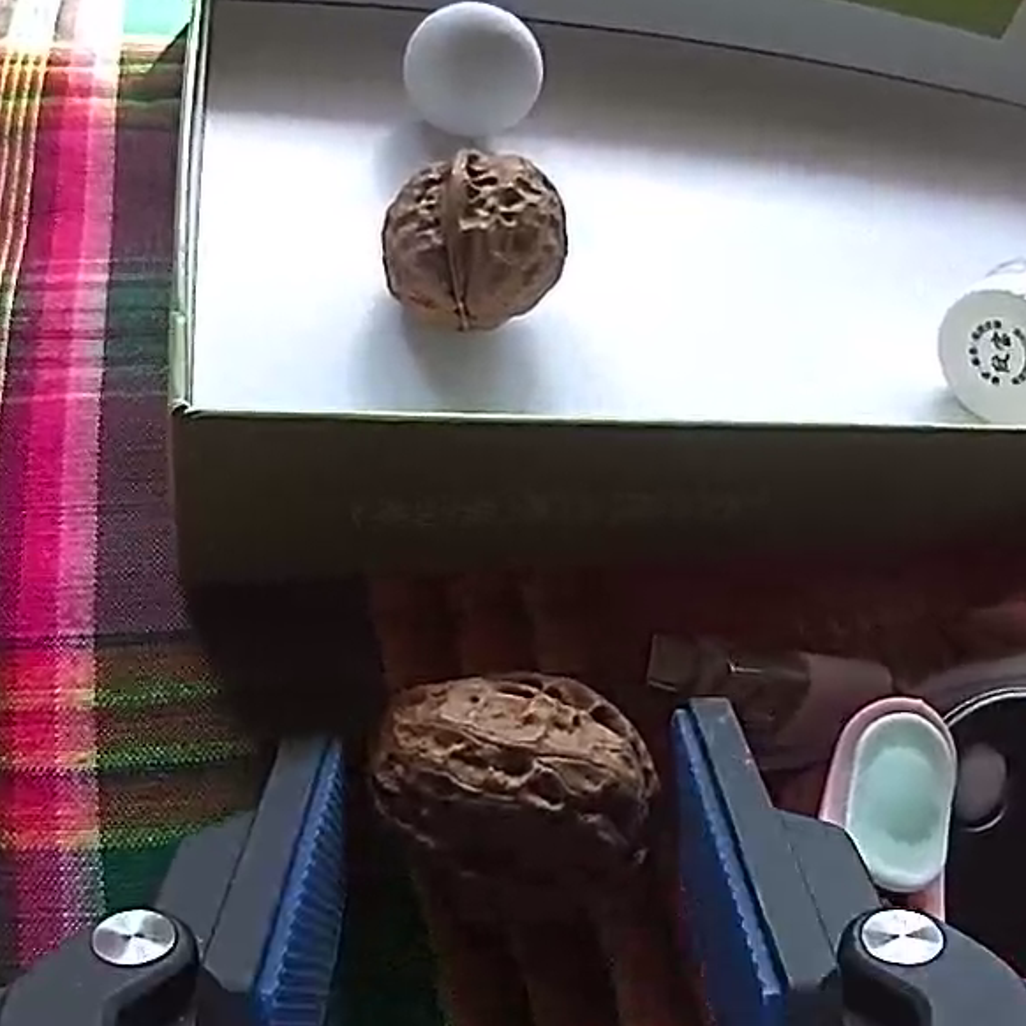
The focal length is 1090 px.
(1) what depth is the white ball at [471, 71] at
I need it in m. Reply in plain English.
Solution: Looking through the camera, the white ball at [471, 71] is about 0.191 m away.
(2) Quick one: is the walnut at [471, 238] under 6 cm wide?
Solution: yes
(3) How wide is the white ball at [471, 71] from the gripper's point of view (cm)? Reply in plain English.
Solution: To grasp the white ball at [471, 71], the gripper must open about 2.6 cm.
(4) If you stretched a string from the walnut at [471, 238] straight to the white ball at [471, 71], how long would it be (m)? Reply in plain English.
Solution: The distance of the walnut at [471, 238] from the white ball at [471, 71] is about 0.053 m.
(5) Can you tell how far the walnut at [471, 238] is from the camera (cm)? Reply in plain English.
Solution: The camera is separated from the walnut at [471, 238] by 15.5 cm.
